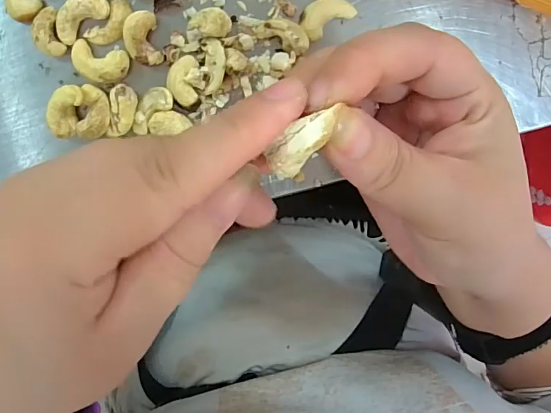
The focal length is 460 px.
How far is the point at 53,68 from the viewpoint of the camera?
19.1cm

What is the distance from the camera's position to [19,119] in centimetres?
19.6

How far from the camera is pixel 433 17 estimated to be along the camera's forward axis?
0.671 feet

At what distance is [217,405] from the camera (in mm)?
211

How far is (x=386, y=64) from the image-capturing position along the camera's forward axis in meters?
0.112

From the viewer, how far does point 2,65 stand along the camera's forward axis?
186 millimetres

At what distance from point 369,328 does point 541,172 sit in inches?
15.99

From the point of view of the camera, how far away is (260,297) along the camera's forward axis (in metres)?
0.282

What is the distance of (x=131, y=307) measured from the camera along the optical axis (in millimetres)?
112

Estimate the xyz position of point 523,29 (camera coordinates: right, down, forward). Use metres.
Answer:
(0.140, -0.096, 0.213)

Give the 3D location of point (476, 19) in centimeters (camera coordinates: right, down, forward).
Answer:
(10.7, -9.6, 20.8)

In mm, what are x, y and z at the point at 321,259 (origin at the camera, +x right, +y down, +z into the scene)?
(32, 36, 314)

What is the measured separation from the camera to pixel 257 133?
0.106 meters
